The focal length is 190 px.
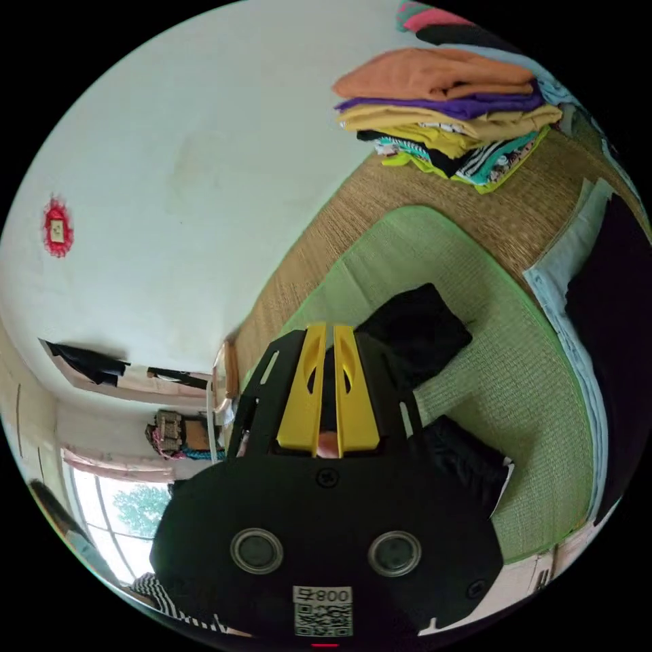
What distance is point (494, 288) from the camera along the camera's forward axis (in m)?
0.23

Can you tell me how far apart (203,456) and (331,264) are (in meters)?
3.39

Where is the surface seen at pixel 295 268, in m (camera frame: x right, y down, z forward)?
(-0.129, -0.245, 0.698)

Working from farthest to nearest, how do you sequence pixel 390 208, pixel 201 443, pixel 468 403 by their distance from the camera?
pixel 201 443 → pixel 390 208 → pixel 468 403

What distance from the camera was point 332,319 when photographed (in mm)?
494

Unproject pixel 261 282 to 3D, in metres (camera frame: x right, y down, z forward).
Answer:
(-0.329, -0.241, 0.869)

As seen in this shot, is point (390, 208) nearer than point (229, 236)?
Yes

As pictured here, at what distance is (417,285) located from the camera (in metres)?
0.34

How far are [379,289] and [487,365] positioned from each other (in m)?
0.26

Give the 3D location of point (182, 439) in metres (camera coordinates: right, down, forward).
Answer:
(-2.170, 1.553, 2.073)

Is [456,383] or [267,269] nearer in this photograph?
[456,383]

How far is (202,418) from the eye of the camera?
2520 mm

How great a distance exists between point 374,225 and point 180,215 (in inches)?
25.93

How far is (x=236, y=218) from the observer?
22.70 inches

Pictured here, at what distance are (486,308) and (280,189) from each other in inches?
26.90

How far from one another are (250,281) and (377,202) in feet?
2.13

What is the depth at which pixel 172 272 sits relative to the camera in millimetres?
643

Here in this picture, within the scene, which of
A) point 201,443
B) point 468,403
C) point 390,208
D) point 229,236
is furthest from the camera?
point 201,443

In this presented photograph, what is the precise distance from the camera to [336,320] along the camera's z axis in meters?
0.48

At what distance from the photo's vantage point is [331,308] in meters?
0.51

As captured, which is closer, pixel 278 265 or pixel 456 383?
pixel 456 383

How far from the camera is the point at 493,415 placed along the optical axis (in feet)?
0.66

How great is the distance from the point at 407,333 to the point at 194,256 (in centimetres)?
82.0
